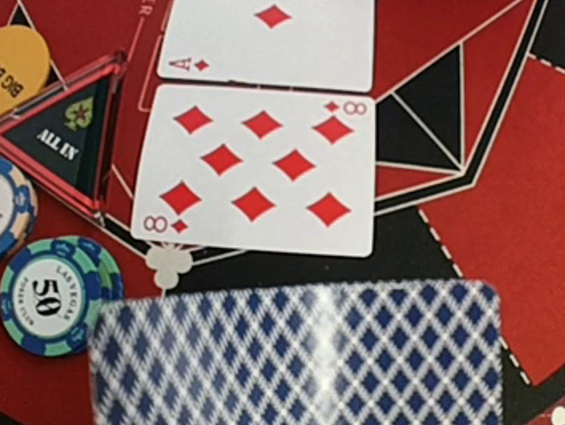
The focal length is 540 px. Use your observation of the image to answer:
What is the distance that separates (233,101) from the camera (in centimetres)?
19.9

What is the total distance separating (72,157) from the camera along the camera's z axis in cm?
19.1

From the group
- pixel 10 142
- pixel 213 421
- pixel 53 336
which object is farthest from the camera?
pixel 10 142

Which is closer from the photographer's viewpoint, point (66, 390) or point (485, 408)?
point (485, 408)

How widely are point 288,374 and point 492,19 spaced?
0.649ft

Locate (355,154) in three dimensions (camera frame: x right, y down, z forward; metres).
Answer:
(0.026, -0.021, 0.192)

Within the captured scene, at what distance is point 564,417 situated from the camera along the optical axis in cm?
16.3

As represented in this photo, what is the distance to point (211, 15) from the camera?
21.1 centimetres

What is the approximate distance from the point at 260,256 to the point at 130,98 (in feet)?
0.27

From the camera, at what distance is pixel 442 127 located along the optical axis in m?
0.20

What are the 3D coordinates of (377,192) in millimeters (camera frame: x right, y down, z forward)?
(34, -7, 189)

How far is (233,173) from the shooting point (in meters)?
0.19

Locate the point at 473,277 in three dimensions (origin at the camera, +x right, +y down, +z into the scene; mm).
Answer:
(66, 23, 179)

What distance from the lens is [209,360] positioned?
0.220 ft

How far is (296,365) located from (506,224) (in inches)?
5.59

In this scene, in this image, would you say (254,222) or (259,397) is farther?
(254,222)

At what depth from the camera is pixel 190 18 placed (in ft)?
0.69

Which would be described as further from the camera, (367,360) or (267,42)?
(267,42)

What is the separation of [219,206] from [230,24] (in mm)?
77

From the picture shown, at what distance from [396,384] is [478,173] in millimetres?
139

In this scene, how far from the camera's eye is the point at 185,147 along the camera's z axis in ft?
0.64

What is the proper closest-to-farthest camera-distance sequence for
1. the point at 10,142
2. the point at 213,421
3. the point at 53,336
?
1. the point at 213,421
2. the point at 53,336
3. the point at 10,142

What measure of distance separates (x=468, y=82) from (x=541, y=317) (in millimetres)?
96
